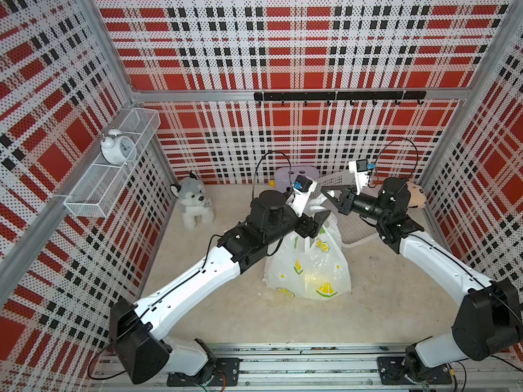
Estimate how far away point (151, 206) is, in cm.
106.7
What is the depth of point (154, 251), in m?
1.068
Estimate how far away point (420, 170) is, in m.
1.211
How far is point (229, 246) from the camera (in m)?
0.520
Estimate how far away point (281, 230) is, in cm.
58.1
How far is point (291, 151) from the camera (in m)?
1.148
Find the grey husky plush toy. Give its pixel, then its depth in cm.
(197, 206), 100.9 cm
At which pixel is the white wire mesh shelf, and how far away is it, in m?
(141, 125), 0.919 m
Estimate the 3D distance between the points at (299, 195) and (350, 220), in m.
0.580
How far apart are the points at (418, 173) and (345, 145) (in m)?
0.396
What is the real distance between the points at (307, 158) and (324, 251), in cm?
51.7
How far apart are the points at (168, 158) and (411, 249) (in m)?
1.032
